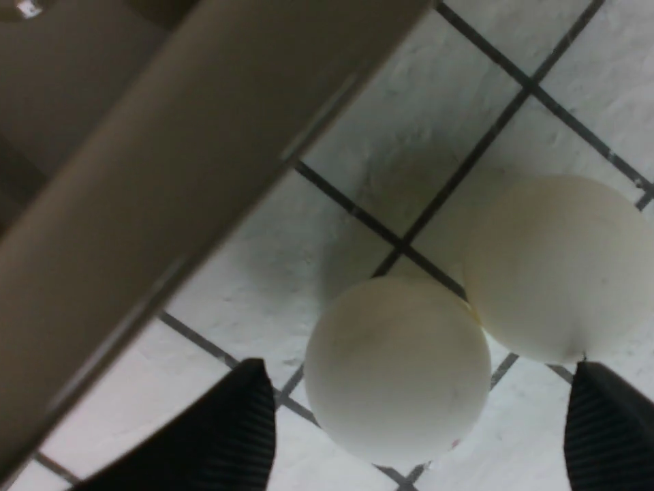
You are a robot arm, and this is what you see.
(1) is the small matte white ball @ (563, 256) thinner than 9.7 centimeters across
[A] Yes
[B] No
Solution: A
